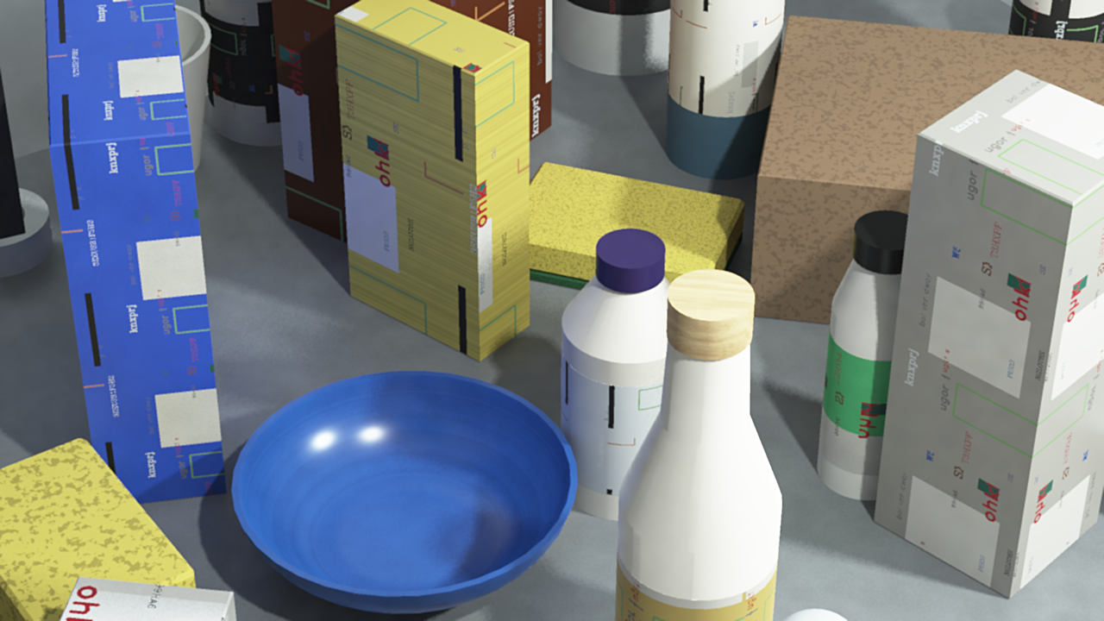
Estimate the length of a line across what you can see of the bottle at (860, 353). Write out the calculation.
Actual span ≈ 3.0 cm
Edges: (828, 349), (892, 357)
Apparent span = sqrt((892 - 828)^2 + (357 - 349)^2) = 64 px
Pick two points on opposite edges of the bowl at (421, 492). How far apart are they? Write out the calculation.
Actual span ≈ 14.9 cm
Edges: (232, 492), (575, 492)
Apparent span = 575 - 232 = 343 px
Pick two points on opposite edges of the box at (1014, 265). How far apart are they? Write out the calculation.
Actual span ≈ 22.2 cm
Edges: (979, 581), (1036, 78)
Apparent span = sqrt((1036 - 979)^2 + (581 - 78)^2) = 506 px
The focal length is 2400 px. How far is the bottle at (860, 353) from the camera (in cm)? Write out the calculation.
Depth = focal length * actual span / apparent span = 2400 * 3.0 / 64 = 112.5 cm
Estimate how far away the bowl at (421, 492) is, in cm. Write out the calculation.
Depth = focal length * actual span / apparent span = 2400 * 14.9 / 343 = 104.3 cm
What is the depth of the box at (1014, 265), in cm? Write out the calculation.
Depth = focal length * actual span / apparent span = 2400 * 22.2 / 506 = 105.3 cm
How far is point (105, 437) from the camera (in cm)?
106.2
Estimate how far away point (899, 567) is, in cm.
105.7
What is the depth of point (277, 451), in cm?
107.8
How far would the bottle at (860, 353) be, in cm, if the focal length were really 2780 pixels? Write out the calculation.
Depth = focal length * actual span / apparent span = 2780 * 3.0 / 64 = 130.3 cm
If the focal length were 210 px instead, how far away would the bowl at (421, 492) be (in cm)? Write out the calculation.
Depth = focal length * actual span / apparent span = 210 * 14.9 / 343 = 9.1 cm
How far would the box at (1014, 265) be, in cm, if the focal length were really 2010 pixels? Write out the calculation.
Depth = focal length * actual span / apparent span = 2010 * 22.2 / 506 = 88.2 cm
